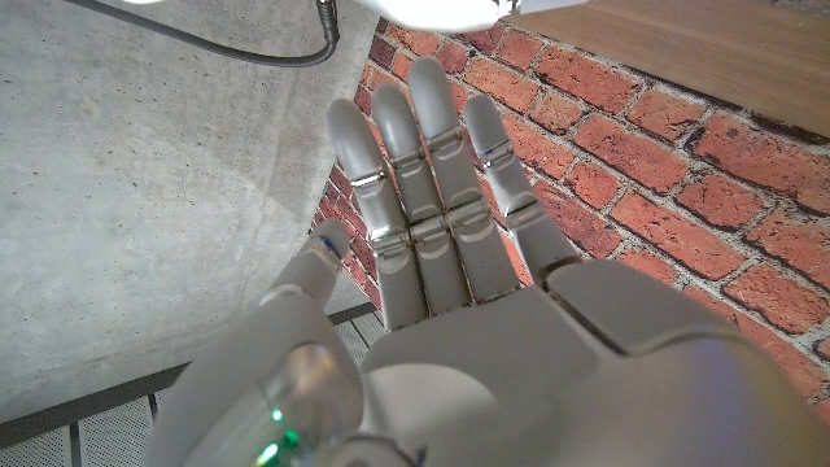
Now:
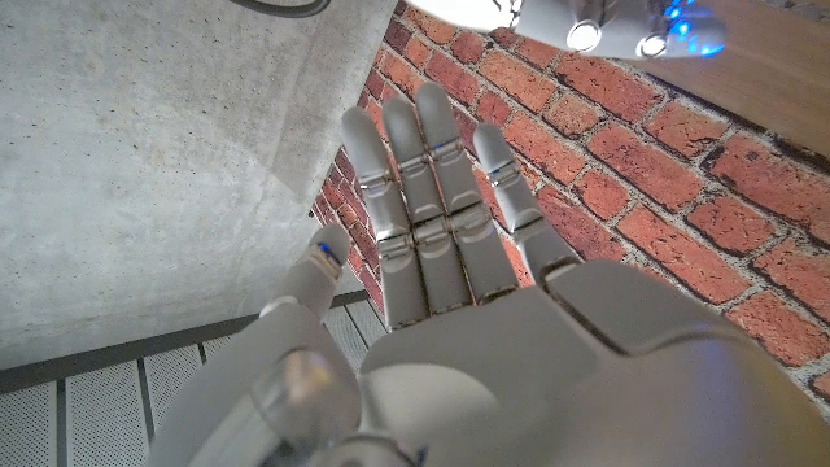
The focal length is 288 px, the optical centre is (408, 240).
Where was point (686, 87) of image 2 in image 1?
[662, 75]
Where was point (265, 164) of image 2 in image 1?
[262, 188]
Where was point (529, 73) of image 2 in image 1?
[512, 76]
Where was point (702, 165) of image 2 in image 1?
[685, 147]
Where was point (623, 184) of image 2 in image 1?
[612, 173]
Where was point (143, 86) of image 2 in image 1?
[139, 125]
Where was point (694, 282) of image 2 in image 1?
[690, 261]
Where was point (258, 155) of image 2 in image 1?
[255, 180]
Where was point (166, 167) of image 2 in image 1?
[166, 201]
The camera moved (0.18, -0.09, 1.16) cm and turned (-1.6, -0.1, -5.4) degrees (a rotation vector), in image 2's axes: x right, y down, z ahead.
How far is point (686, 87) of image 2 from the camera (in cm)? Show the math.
Match in image 1: (662, 75)
Lens distortion: small, but non-square pixels can throw off triangulation
Depth ≈ 44.8 cm
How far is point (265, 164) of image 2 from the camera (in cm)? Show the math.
Match in image 1: (262, 188)
Lens distortion: small
With the camera's turn undone = (262, 188) rotated by (1.6, 0.1, 5.4) degrees = (268, 166)
Parallax in x = 268 - 265 = 3 px, too small to triangulate
Depth ≈ 102.1 cm
